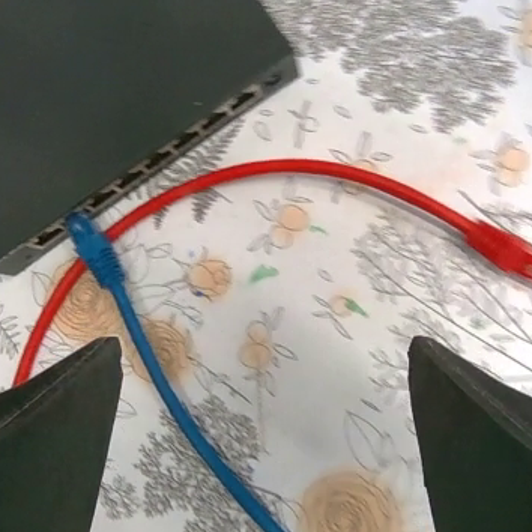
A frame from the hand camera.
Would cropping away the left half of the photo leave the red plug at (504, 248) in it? Yes.
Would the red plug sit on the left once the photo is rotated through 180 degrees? Yes.
